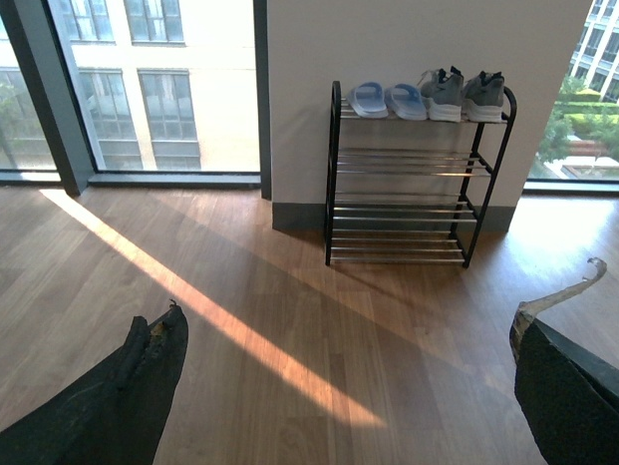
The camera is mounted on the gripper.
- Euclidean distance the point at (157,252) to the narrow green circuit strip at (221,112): not found
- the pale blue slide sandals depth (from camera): 110.4 cm
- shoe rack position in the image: (335,172)
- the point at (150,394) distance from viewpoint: 8.1 cm
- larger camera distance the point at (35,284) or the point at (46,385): the point at (35,284)
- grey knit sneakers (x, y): (464,95)
